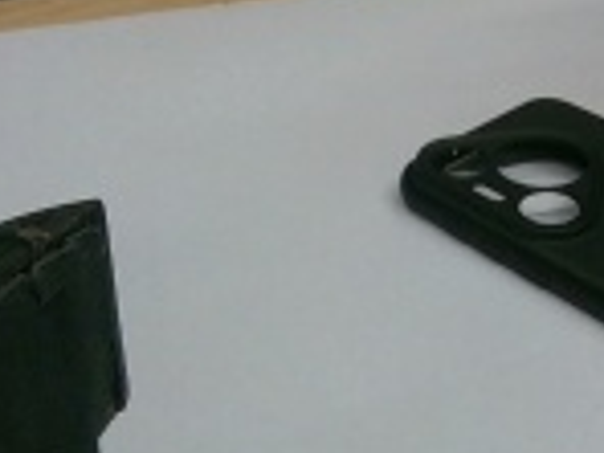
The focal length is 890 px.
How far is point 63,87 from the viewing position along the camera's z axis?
1.190 ft

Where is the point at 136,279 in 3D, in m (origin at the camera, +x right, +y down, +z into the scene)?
(-0.044, 0.015, 0.261)

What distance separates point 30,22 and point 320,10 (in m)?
0.151

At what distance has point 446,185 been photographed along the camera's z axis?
262mm

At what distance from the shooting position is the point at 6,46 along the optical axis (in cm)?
39.7

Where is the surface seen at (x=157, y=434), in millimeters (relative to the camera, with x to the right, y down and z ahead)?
(-32, 48, 214)

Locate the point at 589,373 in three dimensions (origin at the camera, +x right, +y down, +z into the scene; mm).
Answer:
(71, 37, 211)

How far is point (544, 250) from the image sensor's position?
23.6 cm

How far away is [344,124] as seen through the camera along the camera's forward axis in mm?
322

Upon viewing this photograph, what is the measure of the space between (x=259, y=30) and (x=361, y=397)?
221 mm

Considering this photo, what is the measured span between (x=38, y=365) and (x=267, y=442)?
5.17 inches

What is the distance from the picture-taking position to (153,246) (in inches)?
10.78

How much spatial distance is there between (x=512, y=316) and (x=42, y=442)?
16.8cm

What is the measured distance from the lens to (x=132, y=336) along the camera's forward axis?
0.796ft

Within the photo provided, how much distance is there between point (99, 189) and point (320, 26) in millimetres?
138

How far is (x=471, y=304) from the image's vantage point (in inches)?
9.32

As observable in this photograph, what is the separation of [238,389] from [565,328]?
0.275 feet

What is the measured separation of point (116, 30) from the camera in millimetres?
403
